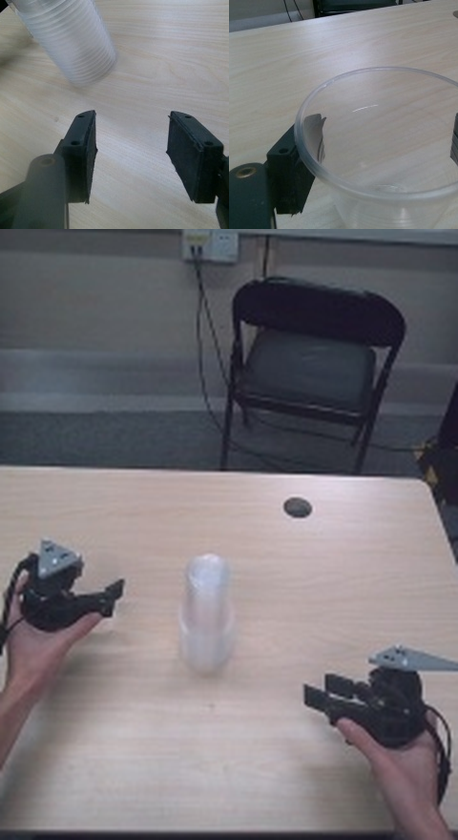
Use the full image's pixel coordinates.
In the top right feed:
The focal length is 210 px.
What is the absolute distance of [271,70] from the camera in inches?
9.94

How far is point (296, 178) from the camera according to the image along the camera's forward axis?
7.4 centimetres

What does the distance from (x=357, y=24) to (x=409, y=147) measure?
9.32 inches

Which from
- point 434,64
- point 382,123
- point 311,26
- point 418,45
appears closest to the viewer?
point 382,123

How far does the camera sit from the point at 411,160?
163 millimetres

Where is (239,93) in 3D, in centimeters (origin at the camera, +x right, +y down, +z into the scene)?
(-10.8, -2.2, 22.9)

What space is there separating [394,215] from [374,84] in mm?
72

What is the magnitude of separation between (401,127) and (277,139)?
107mm

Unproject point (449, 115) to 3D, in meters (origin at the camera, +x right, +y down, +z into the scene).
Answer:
(0.057, 0.000, 0.106)

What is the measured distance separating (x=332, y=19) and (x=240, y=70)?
17.0 cm

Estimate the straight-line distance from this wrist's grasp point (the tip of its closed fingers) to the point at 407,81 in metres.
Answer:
0.030

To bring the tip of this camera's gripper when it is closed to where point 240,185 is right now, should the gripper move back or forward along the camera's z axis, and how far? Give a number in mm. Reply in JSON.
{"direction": "back", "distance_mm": 48}

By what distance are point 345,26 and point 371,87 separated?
0.241 m

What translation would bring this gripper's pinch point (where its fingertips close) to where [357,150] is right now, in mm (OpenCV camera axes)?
(-12, 19, 42)

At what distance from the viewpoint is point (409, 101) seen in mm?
121

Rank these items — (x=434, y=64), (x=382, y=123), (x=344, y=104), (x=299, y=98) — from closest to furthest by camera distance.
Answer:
(x=344, y=104)
(x=382, y=123)
(x=299, y=98)
(x=434, y=64)

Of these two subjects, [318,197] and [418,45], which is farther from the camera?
[418,45]

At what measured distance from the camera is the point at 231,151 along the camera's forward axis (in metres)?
0.181

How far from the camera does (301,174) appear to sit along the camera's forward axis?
77 millimetres

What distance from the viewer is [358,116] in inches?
5.04

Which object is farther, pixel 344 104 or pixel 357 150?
pixel 357 150

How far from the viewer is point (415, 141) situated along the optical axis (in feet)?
0.538

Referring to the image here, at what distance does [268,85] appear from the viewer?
0.772 ft

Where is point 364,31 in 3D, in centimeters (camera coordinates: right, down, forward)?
(3.3, -12.5, 31.2)

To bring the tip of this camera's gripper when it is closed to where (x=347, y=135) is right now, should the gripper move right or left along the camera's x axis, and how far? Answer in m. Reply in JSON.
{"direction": "left", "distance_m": 0.020}

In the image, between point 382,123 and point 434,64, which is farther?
point 434,64

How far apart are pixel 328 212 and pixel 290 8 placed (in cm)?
133.7
